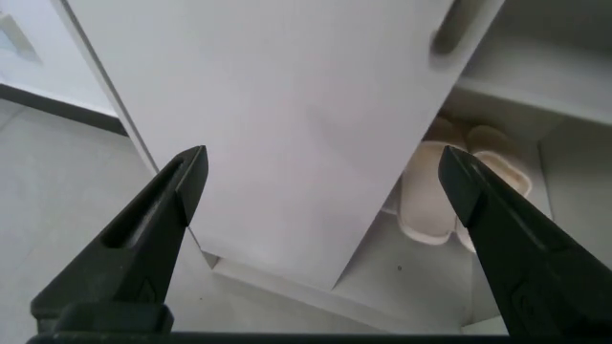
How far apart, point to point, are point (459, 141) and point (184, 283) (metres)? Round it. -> Somewhere around 0.63m.
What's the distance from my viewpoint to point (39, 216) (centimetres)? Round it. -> Roughly 81cm.
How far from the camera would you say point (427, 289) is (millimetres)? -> Roughly 584mm.
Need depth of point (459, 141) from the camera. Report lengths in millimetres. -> About 465mm from the camera.
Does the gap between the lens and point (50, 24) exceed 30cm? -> Yes.
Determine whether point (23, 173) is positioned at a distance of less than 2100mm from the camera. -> Yes.
